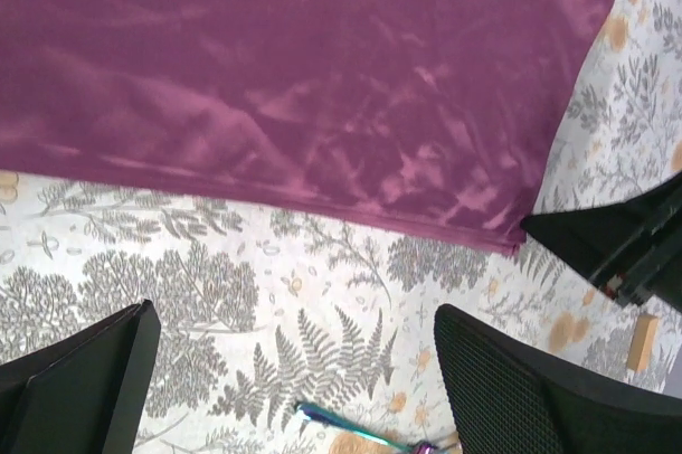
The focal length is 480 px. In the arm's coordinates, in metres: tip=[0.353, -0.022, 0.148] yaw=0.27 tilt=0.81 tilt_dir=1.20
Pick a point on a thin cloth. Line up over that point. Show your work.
Thin cloth: at (354, 98)
Spot straight below the gripper: (162, 228)
Gap right in the picture: about 0.126 m
Gap up in the picture: about 0.071 m
Picture right, in the arm's axes = (cos(yaw), sin(yaw)) = (cos(0.27), sin(0.27)) = (0.964, 0.267)
Picture up, in the arm's axes = (-sin(yaw), cos(yaw)) = (-0.267, 0.964)
Move = gap right * picture right + gap up * picture up = 0.126 * (0.964, 0.267) + 0.071 * (-0.267, 0.964) = (0.103, 0.102) m
Goal = tip + move = (0.353, -0.022) + (0.103, 0.102) = (0.456, 0.080) m
Distance to move = sqrt(0.103^2 + 0.102^2) = 0.145 m
Lined up before the move (within 0.02 m)? 0.145 >= 0.02, so no
